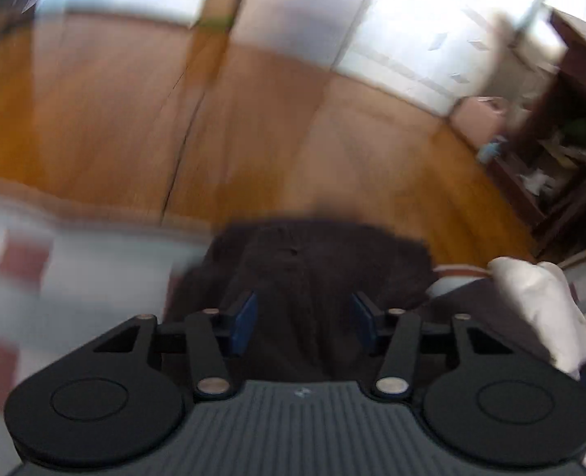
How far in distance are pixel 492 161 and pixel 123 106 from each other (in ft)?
4.43

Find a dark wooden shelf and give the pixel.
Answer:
[575,138]

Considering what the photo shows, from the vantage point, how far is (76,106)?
0.41 m

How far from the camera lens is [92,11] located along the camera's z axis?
0.79m

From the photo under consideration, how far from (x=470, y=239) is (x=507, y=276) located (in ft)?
0.49

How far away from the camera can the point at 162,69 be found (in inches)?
23.27

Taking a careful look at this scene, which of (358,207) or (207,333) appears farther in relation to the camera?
(358,207)

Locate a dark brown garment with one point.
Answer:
[309,268]

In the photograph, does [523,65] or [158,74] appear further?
[523,65]

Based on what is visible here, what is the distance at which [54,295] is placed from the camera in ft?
0.74

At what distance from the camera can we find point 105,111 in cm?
42.6

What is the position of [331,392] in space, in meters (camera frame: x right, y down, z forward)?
(0.008, 0.034, 0.060)

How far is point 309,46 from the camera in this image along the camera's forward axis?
3.773 ft

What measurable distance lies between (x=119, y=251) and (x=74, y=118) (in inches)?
11.83

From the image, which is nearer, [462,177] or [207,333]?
[207,333]

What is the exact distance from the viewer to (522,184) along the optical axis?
0.95 meters

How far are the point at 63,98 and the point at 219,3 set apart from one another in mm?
936

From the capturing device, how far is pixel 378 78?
48.79 inches

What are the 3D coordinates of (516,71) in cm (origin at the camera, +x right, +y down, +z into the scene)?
(119.4, -89.2, 112.9)
